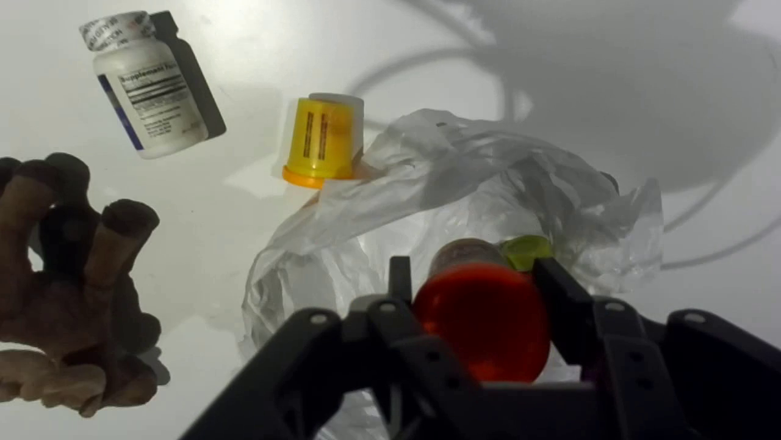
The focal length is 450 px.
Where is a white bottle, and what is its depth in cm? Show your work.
Position in the image: (149, 91)
Endpoints: (109, 98), (177, 66)
Apparent size = √((177 − 109)² + (98 − 66)²) = 75 px
Physical size ≈ 4.4 cm
Depth = focal length × physical size / apparent size = 450 × 4.4 / 75 = 26.4 cm
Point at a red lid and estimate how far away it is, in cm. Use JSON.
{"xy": [488, 324], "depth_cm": 14.2}
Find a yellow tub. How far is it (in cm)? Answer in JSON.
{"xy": [321, 137], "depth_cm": 29.0}
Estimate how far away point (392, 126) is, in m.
0.329
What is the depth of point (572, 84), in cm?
32.5
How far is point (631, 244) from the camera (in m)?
0.323
